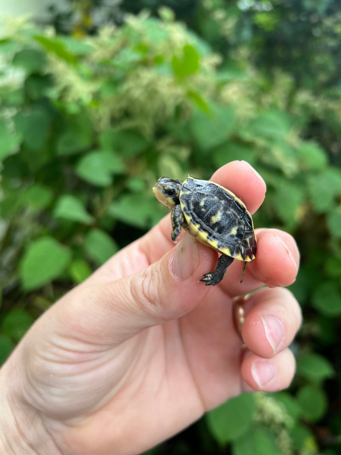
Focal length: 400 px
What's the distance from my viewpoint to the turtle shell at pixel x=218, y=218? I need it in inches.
4.6 in or so.
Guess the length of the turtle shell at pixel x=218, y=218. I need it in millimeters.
Roughly 30 mm.
